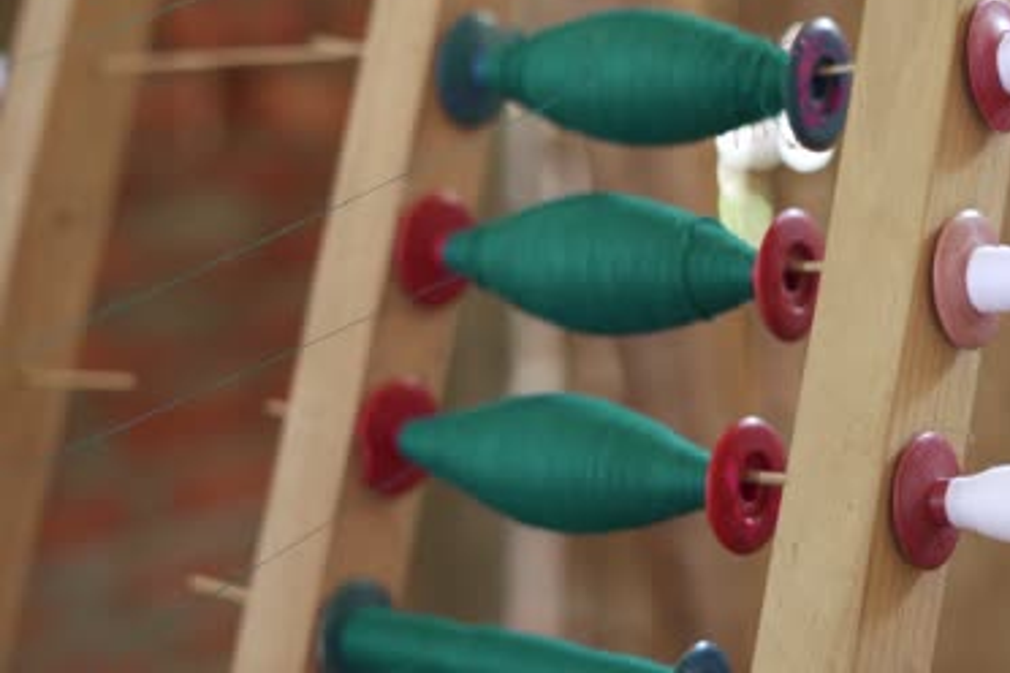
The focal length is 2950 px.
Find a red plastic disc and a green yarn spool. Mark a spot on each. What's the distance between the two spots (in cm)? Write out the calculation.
Red plastic disc: at (924, 500), depth ≈ 90.6 cm
Green yarn spool: at (563, 462), depth ≈ 102.8 cm
Difference in the image plane ≈ 11.4 cm
Depth difference = 102.8 - 90.6 = 12.2 cm
Distance = √(difference in the image plane² + depth difference²) = √(11.4² + 12.2²) = 16.7 cm
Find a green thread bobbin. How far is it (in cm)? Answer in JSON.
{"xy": [612, 264], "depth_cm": 102.9}
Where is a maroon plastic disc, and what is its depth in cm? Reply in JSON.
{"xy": [737, 492], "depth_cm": 96.4}
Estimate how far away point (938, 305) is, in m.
0.90
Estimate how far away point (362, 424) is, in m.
1.08
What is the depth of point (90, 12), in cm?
119.8
